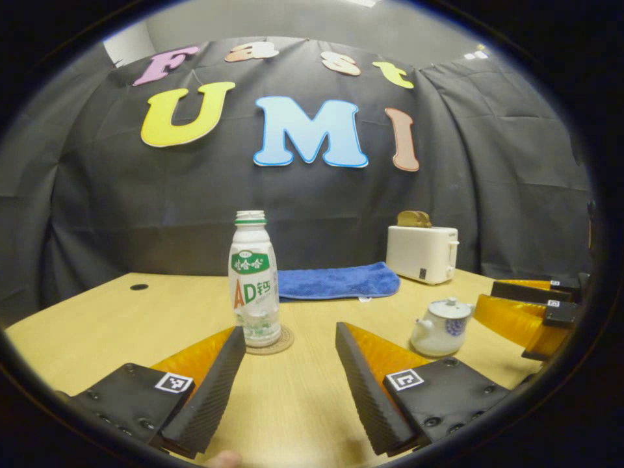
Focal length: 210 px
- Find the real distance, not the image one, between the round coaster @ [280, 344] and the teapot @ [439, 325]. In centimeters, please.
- About 22.0 centimetres.
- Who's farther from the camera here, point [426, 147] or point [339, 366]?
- Looks like point [426, 147].
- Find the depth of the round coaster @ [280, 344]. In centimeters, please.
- 26.2 centimetres, roughly.
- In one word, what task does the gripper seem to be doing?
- Grasping
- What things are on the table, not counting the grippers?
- Bottle, coaster, blue towel, toaster with bread, teapot
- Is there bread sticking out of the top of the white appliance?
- Yes, it looks like bread.
